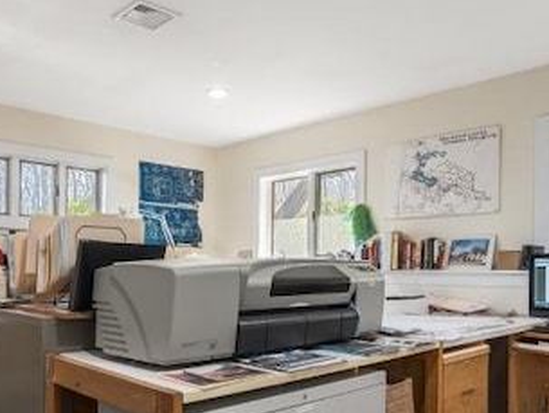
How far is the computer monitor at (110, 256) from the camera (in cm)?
176.0
